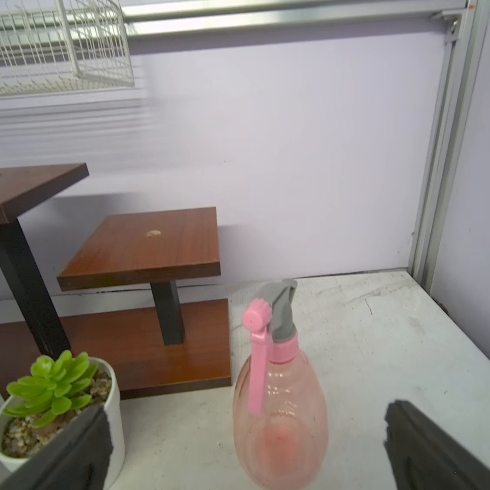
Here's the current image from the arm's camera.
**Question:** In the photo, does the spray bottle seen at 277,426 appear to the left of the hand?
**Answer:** no

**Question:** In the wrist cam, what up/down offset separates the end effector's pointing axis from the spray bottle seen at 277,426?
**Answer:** Around 125 mm down, I think.

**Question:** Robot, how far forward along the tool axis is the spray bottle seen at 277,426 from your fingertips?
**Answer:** 83 mm along the approach axis.

